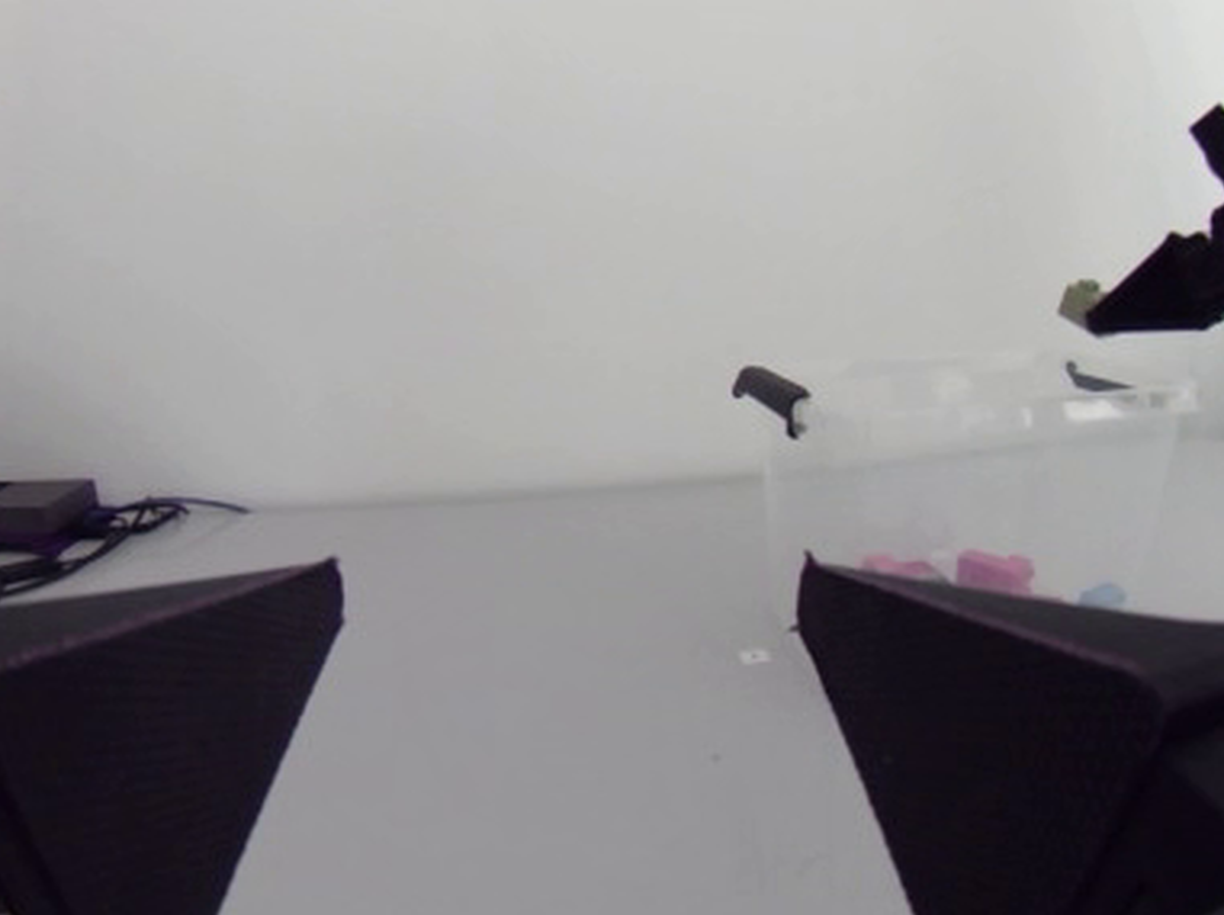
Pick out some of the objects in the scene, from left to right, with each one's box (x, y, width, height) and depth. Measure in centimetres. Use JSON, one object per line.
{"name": "clear plastic box", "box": [736, 353, 459, 270], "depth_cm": 32.9}
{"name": "pink object", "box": [957, 549, 77, 45], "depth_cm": 34.8}

